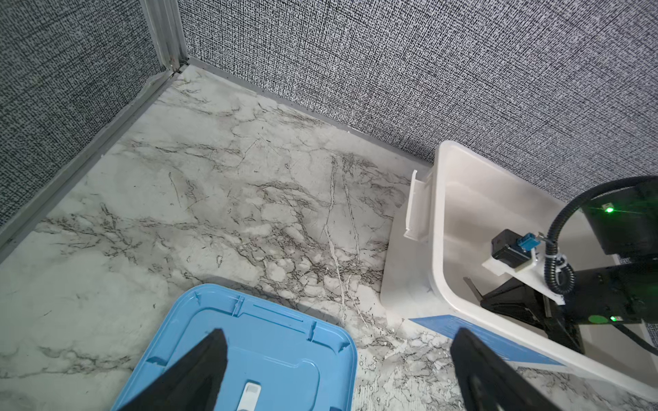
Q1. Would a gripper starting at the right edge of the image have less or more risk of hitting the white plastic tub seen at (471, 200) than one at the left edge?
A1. More.

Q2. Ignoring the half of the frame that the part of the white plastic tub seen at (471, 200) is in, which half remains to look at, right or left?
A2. Left.

